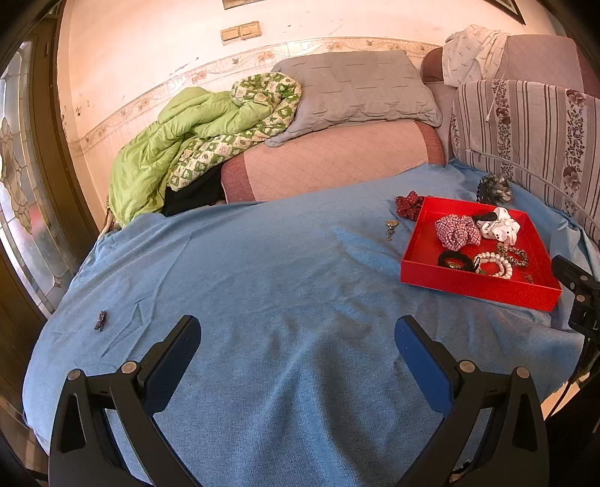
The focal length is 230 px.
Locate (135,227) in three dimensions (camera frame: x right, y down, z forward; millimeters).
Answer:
(-539, -74, 623)

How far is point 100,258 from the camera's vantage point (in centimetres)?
55.3

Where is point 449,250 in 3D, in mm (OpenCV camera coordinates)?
(225, 0, 290)

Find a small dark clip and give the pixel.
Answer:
(100, 319)

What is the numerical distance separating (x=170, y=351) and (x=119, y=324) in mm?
366

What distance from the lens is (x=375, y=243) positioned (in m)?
0.375

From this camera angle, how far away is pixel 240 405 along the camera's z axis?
0.598ft

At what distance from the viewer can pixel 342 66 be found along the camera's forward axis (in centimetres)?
63.5

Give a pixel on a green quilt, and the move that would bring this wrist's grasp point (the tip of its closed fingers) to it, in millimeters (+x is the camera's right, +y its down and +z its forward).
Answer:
[179, 150], offset (-436, -403, 581)

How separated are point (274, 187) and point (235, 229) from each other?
0.233m

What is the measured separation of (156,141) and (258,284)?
67.3 cm

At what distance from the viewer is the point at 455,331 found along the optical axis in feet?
0.651

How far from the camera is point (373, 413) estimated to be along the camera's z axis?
155 mm

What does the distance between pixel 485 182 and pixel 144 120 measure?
130.8 cm

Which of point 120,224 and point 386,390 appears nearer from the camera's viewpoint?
point 386,390

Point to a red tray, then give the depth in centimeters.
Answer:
[476,289], 21.4 centimeters

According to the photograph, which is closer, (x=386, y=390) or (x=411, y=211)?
(x=386, y=390)

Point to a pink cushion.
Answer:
(330,161)

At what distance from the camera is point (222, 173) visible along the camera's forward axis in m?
0.721

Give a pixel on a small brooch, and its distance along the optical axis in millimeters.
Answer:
(390, 227), 418 millimeters

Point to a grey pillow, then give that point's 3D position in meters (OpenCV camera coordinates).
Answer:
(352, 90), at (0.186, -0.548, 0.636)

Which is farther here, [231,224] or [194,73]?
[194,73]

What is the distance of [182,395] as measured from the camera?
0.195 m
